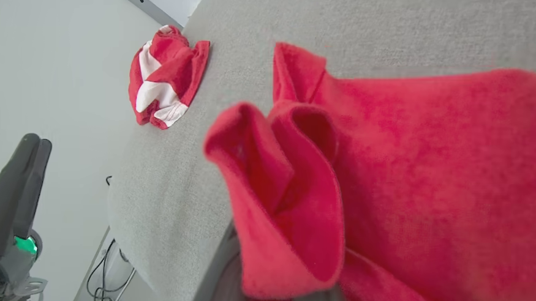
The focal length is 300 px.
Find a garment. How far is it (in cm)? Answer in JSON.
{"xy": [168, 63], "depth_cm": 35.7}
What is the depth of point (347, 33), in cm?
23.4
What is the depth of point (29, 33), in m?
0.766
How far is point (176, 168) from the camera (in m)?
0.327
